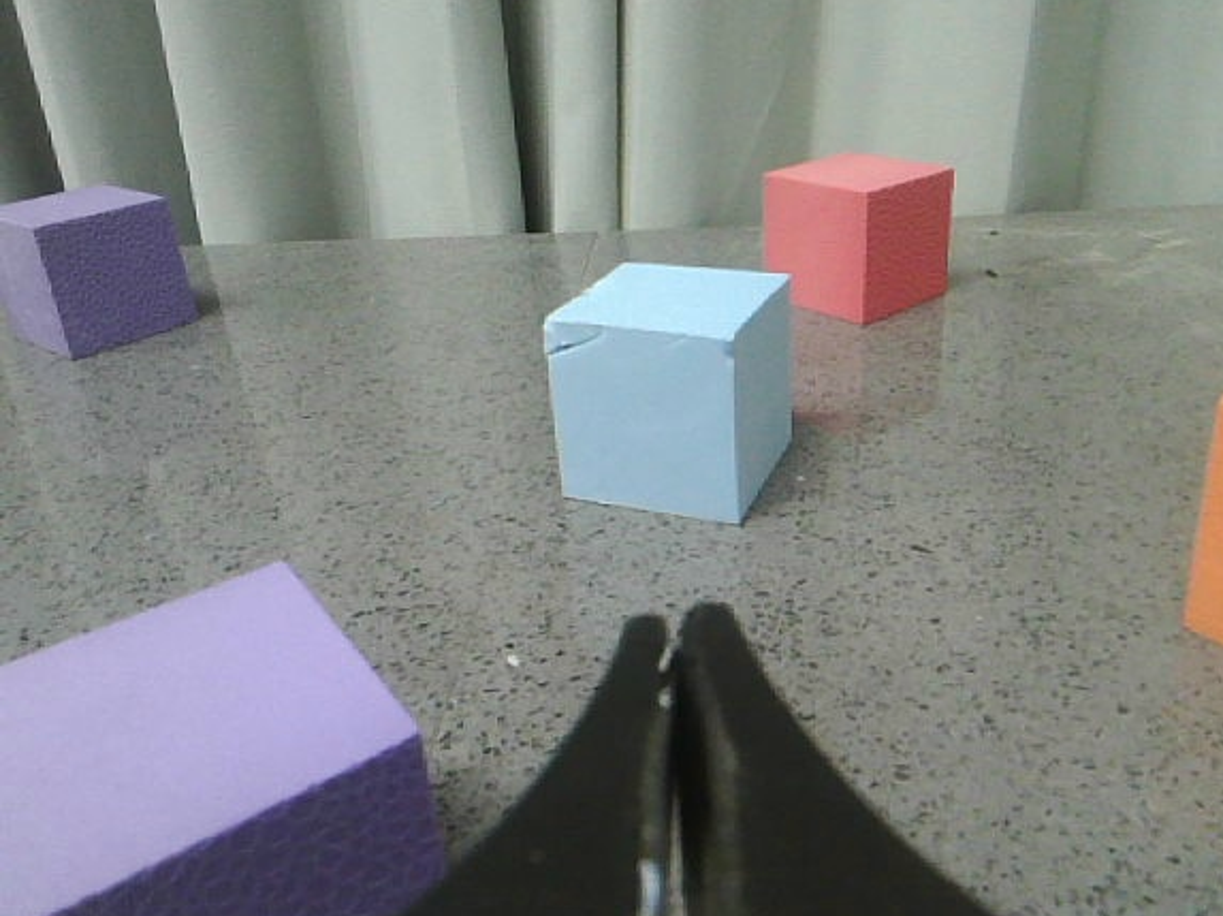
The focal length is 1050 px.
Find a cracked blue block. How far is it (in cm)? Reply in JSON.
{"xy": [669, 391], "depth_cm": 30.6}
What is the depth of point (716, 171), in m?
0.620
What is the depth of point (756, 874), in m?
0.068
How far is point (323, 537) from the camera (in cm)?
31.8
